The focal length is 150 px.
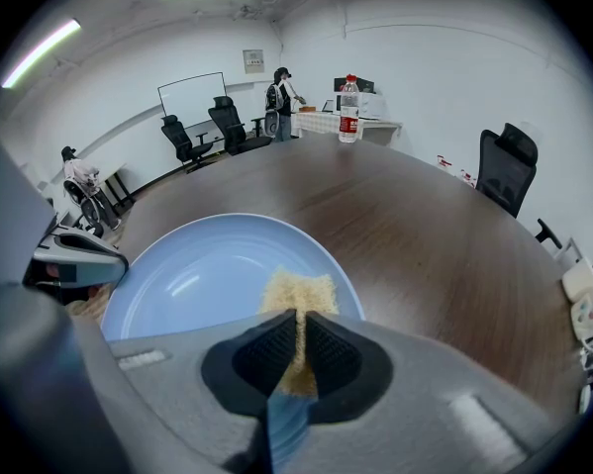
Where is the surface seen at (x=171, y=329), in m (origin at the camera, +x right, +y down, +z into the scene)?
(-0.121, 0.090, 0.108)

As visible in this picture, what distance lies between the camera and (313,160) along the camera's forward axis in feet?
1.170

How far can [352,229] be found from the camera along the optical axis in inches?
7.38

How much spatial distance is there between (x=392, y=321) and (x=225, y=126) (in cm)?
258.7

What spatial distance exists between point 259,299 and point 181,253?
0.381 ft

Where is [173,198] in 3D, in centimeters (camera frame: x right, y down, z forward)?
(-28.8, -9.0, 29.0)

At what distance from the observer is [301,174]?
0.992 ft

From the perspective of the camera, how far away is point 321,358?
0.081 meters

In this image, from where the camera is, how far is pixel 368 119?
1294mm

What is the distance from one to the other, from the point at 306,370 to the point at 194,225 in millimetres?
191

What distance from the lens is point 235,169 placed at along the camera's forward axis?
1.168 ft

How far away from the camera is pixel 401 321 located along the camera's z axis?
10.8cm

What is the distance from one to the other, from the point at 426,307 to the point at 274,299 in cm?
14.6

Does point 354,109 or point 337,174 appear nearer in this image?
point 337,174

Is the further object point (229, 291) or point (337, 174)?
point (337, 174)

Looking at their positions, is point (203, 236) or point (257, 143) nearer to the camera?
point (203, 236)

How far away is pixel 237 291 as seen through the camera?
0.441 feet

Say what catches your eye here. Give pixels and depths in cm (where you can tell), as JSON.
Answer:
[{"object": "whiteboard", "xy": [192, 93]}, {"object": "water bottle", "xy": [348, 108]}, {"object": "plate", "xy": [196, 275], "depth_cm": 14.7}, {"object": "sponge", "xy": [298, 292], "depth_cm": 11.9}]
